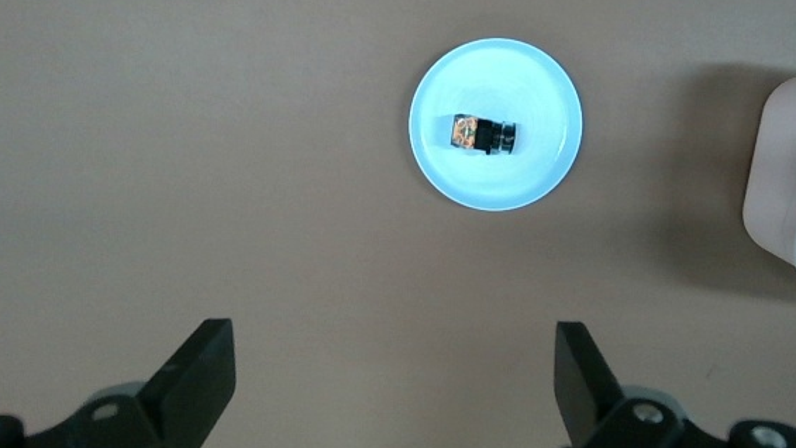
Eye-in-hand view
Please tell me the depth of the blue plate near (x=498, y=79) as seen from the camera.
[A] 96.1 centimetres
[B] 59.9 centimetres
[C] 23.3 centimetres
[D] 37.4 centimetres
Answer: B
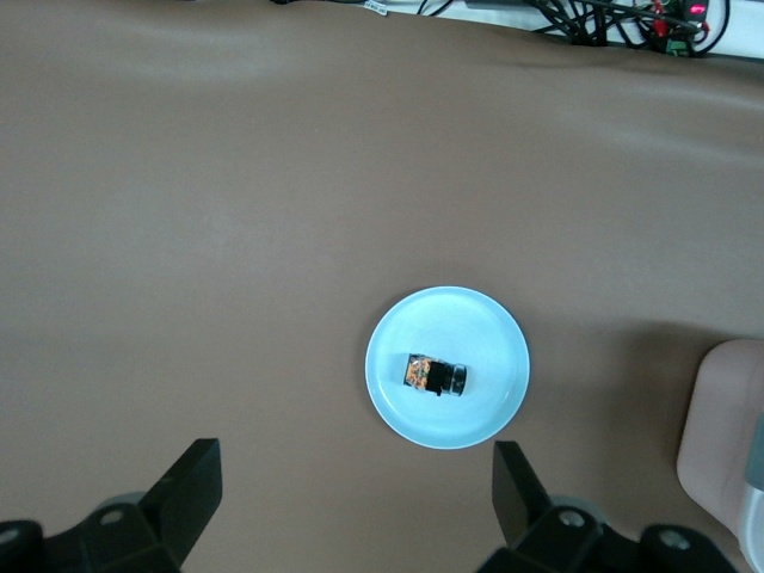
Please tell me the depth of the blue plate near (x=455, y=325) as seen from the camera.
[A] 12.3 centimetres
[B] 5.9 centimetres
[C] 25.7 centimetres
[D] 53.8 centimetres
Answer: D
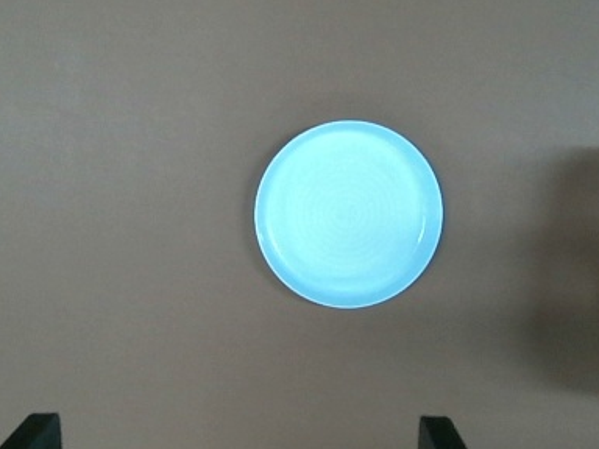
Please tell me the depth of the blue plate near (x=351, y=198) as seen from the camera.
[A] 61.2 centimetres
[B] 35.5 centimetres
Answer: A
